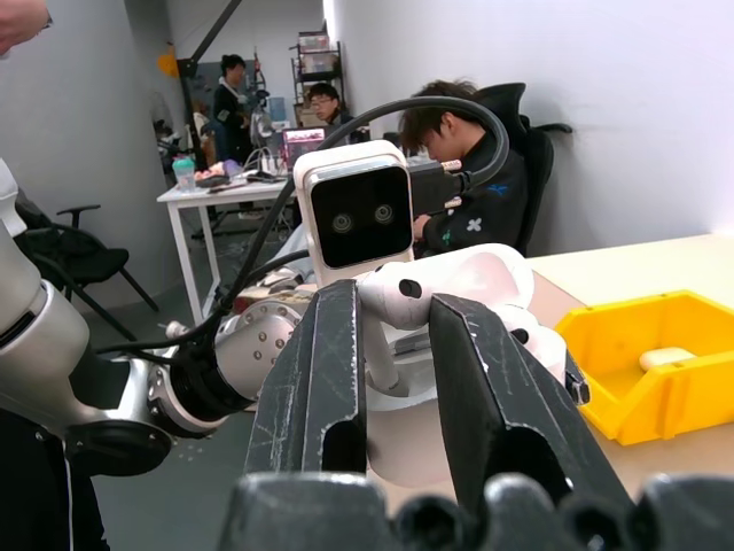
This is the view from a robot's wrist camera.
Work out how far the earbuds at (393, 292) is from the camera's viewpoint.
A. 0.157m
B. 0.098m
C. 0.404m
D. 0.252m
B
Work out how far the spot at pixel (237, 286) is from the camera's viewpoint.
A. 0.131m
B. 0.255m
B
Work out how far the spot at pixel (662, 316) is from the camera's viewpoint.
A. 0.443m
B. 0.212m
A
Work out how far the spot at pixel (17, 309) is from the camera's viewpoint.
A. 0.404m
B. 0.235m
B
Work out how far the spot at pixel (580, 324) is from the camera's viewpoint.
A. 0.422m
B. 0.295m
A
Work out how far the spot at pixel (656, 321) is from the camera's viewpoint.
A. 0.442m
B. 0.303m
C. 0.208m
A
